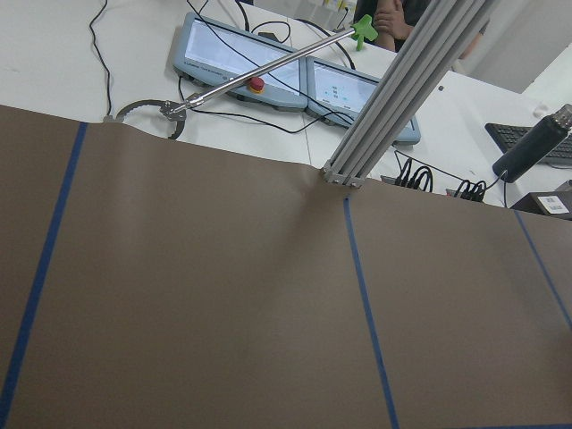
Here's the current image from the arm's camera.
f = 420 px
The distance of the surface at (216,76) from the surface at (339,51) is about four hundred fifty-six millimetres.
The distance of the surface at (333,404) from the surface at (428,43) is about four hundred thirty-five millimetres.
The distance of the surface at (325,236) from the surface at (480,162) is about six hundred ninety-five millimetres.
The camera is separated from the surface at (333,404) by four hundred seventy-three millimetres.
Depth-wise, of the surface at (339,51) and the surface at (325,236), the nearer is the surface at (325,236).
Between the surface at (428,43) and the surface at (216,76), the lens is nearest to the surface at (428,43).
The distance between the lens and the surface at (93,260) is four hundred seventy millimetres.
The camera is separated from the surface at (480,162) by one thousand one hundred eight millimetres.
